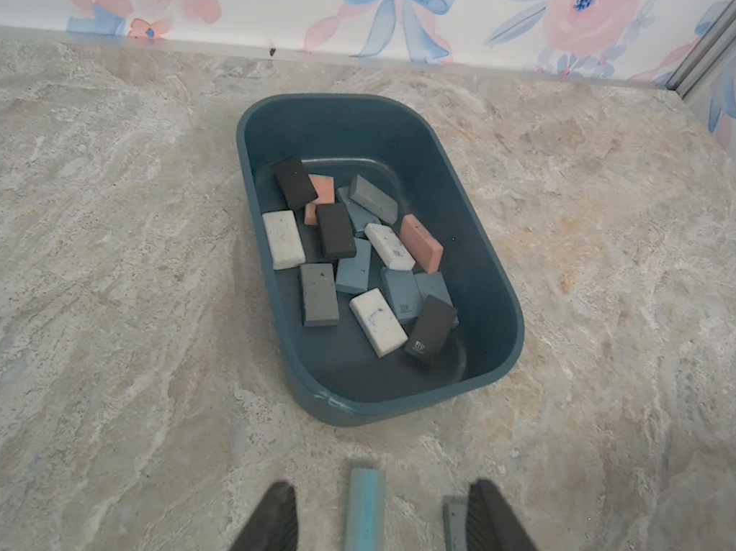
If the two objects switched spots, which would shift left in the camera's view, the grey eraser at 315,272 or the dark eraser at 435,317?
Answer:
the dark eraser
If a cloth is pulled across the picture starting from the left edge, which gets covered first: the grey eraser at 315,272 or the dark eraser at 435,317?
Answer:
the grey eraser
